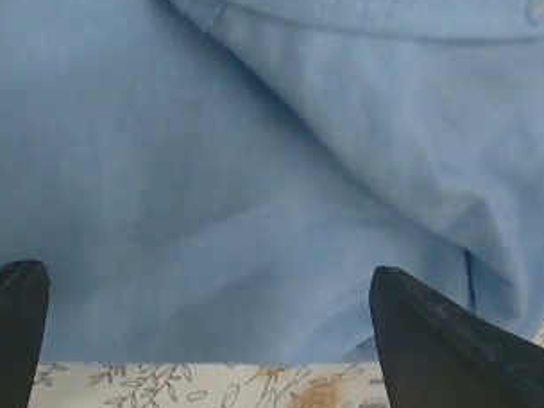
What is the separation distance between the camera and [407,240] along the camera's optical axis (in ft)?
0.655

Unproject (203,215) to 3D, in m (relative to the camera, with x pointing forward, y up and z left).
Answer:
(0.168, -0.003, 0.017)

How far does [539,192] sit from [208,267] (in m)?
0.094

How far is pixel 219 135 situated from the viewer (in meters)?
0.160

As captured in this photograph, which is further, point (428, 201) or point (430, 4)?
point (428, 201)

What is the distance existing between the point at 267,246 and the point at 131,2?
7.1 centimetres

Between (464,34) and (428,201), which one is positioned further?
(428,201)

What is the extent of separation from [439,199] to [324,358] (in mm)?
63

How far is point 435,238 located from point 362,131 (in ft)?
0.209

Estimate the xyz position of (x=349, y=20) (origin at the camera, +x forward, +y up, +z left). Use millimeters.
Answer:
(134, 35, -14)

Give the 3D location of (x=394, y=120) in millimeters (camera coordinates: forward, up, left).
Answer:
(150, 18, -26)

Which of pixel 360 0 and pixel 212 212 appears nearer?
pixel 360 0

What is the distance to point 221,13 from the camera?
5.25 inches

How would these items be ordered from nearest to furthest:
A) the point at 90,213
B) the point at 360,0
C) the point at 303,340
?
the point at 360,0, the point at 90,213, the point at 303,340

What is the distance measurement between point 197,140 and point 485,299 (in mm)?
107

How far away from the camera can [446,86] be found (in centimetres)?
15.8

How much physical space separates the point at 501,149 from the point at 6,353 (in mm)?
128

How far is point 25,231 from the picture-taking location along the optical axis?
0.487ft

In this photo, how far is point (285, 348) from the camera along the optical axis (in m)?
0.194

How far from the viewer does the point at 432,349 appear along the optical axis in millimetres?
111

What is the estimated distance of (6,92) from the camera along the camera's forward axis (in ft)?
0.437

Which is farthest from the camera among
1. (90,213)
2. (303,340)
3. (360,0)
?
(303,340)

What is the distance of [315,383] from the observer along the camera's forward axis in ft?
0.852
